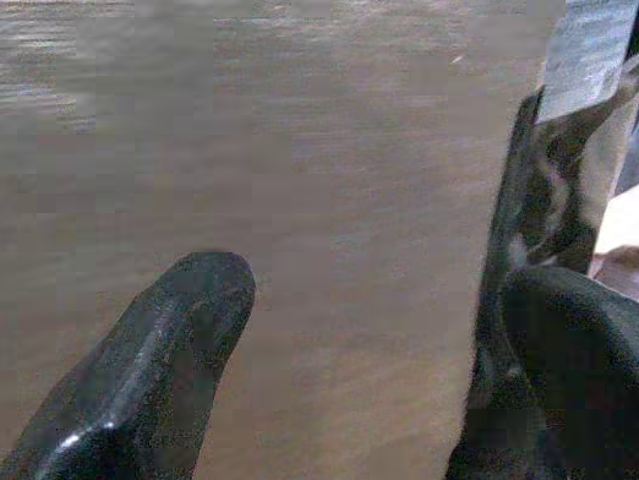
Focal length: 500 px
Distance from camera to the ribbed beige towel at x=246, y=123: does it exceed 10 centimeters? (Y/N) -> Y.
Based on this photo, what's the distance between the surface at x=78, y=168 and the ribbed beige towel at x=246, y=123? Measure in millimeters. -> 47 millimeters.
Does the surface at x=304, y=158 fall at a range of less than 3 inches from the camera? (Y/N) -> N.
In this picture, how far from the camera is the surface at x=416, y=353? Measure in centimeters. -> 23.8 centimeters.
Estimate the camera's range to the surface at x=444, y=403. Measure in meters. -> 0.270 meters.
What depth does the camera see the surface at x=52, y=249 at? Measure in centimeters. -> 14.0 centimeters.
